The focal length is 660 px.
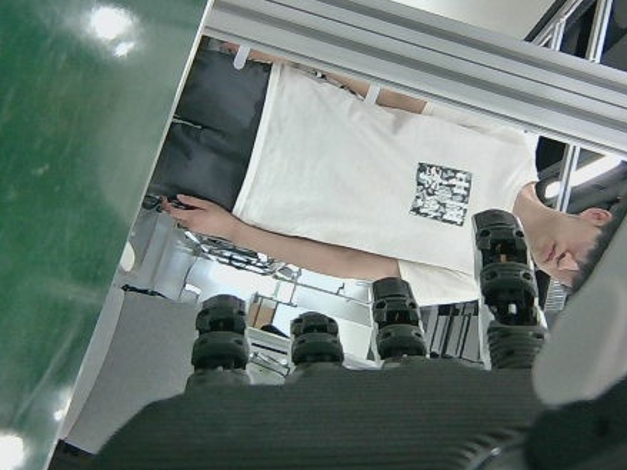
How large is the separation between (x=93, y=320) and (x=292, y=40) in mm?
298

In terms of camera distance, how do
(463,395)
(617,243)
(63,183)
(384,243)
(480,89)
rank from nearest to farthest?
(617,243) < (463,395) < (63,183) < (480,89) < (384,243)

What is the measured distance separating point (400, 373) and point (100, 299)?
0.171 metres

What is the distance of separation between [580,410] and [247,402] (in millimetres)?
50

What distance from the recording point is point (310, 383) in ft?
0.363

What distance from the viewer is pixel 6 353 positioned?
0.188 m

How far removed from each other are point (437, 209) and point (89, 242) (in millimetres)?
1103

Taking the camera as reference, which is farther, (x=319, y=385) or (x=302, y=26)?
(x=302, y=26)

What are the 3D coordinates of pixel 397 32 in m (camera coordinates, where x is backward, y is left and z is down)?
(-0.484, -0.063, -0.151)

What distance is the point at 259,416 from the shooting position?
0.331 ft

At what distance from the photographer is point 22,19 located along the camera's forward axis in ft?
0.456

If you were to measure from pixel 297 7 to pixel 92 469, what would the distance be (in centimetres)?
43.8

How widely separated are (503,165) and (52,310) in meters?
1.180

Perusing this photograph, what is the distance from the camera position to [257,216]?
4.220 ft

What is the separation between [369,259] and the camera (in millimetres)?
1285

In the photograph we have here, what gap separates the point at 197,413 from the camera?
104 mm

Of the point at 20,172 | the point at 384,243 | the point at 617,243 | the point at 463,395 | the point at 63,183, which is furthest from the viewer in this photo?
the point at 384,243

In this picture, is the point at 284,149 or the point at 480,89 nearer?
the point at 480,89

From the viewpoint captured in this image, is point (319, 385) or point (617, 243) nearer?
point (617, 243)

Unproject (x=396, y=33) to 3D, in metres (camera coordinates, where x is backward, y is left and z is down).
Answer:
(-0.483, -0.061, -0.150)

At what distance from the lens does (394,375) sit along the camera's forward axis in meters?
0.112

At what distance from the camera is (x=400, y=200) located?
4.202 feet

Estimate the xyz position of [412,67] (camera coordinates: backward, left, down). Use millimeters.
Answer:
(-482, -73, -124)
